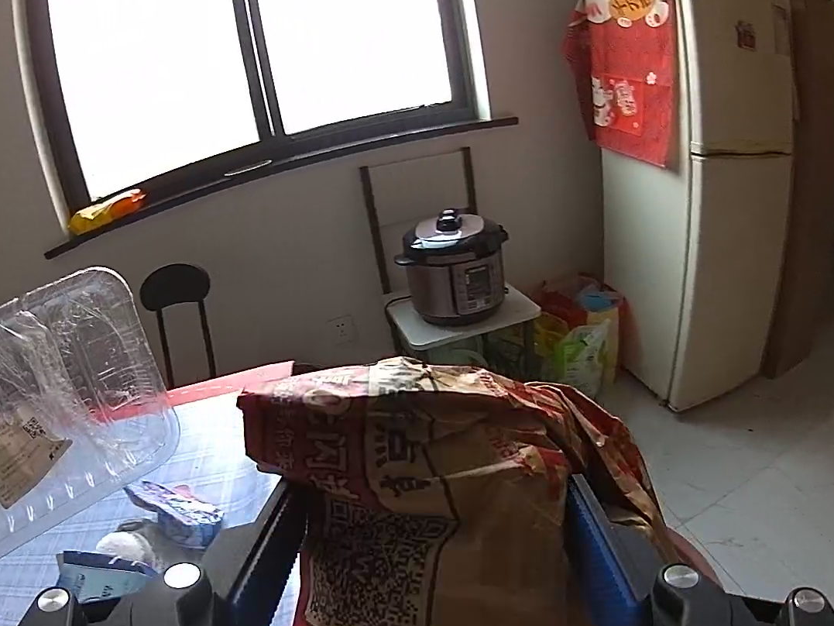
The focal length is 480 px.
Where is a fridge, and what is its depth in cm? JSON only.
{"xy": [695, 233], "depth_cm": 113.7}
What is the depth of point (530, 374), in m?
1.50
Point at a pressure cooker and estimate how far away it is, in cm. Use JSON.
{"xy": [454, 264], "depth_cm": 120.0}
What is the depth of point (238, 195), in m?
1.30
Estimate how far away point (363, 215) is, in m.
1.46
